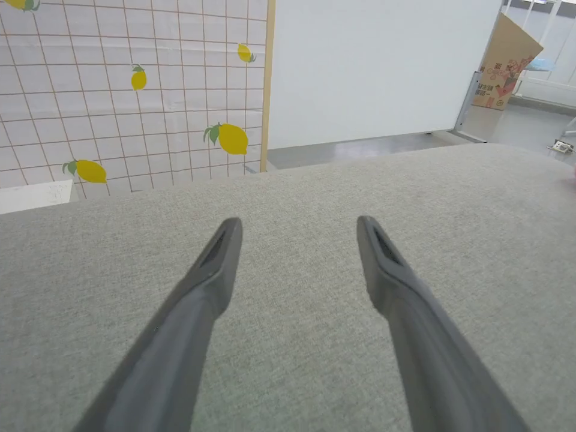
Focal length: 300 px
So how far away from us is pixel (303, 217) in this picture? Tell me briefly.
Answer: 22.7 cm, roughly.
Depth comparison between pixel (367, 101) and pixel (53, 60): which is farther? Answer in a sentence.
Answer: The farther one is pixel (367, 101).
What's the depth of pixel (413, 198) in this frame? Tell me briefly.
Answer: Looks like 26.6 cm.
Checking: how far is pixel (452, 119) from pixel (367, 101)? Tell me briefly.
Answer: Straight line: 59.0 cm.
